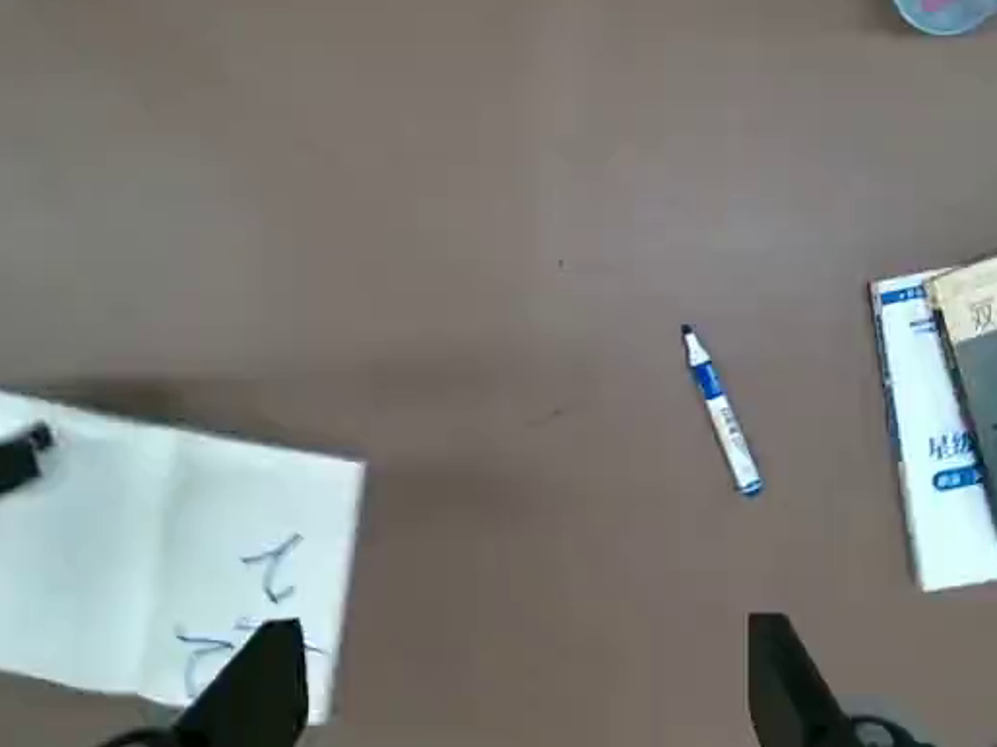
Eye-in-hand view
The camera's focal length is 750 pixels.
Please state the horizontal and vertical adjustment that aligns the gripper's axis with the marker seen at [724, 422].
Right 11.8 centimeters, then down 4.1 centimeters.
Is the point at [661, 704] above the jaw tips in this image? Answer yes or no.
No.
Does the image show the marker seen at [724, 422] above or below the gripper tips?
Above.
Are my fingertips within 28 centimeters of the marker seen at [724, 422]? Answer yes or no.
No.
